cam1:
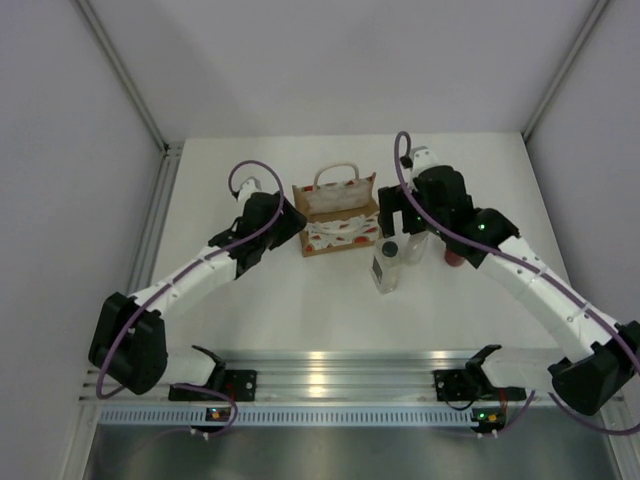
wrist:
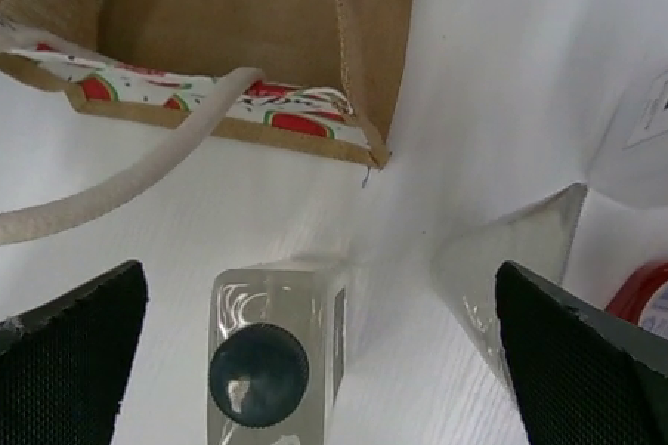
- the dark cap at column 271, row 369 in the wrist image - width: 36 mm.
